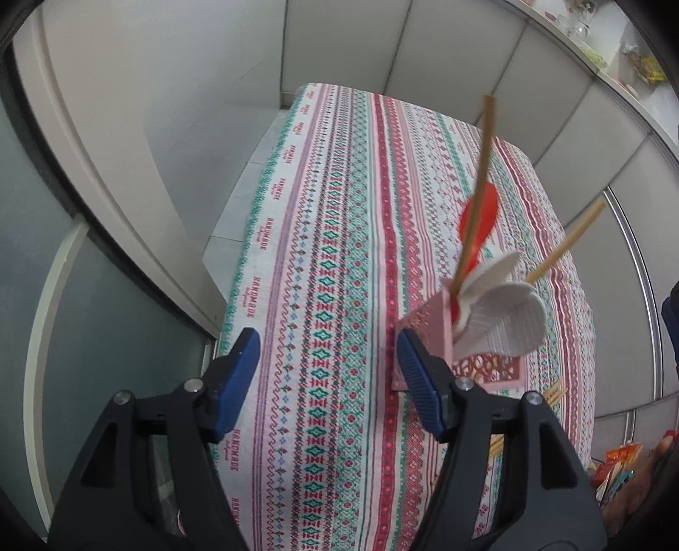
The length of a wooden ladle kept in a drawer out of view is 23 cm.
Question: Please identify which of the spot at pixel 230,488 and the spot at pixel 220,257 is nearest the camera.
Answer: The spot at pixel 230,488

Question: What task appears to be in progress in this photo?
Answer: Sorting utensils into a holder

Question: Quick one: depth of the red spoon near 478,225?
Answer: 0.138 metres

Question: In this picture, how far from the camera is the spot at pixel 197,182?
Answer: 0.497 metres

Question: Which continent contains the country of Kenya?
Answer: Kenya is located in Africa.

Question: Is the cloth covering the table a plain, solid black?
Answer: No, the cloth has a colourful striped pattern.

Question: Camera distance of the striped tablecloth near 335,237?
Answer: 0.308 metres

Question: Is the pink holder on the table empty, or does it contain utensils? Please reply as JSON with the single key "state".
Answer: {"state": "contains utensils"}

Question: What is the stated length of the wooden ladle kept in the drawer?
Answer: 23 cm

